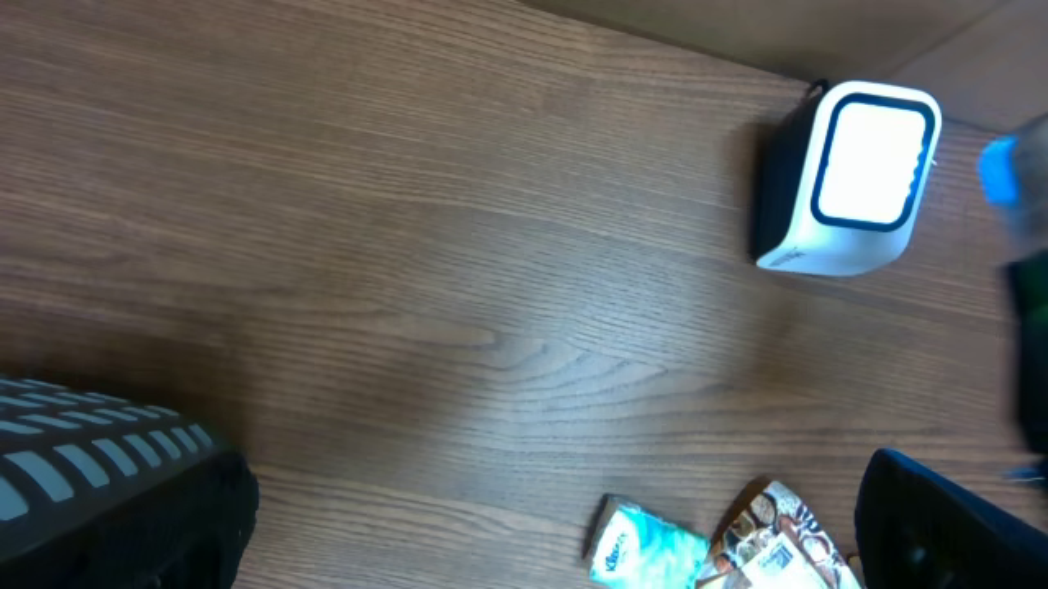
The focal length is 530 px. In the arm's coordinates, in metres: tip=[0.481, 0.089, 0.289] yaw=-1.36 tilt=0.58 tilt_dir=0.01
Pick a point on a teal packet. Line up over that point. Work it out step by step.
Teal packet: at (645, 555)
Where the gripper would land: (471, 386)
Gap right in the picture ≈ 0.119 m
Gap up in the picture ≈ -0.111 m
Picture right, in the arm's axes = (cos(yaw), sin(yaw)) = (cos(-1.36), sin(-1.36)) = (0.209, -0.978)
Picture up, in the arm's axes = (-sin(yaw), cos(yaw)) = (0.978, 0.209)
Move = gap right × picture right + gap up × picture up = 0.119 × (0.209, -0.978) + (-0.111) × (0.978, 0.209) = (-0.084, -0.140) m
Target = tip + move = (0.481, 0.089) + (-0.084, -0.140) = (0.397, -0.051) m
Length of the move = √((-0.084)² + (-0.140)²) = 0.163 m
Already lined up (within 0.02 m)? 0.163 ≥ 0.02, so no
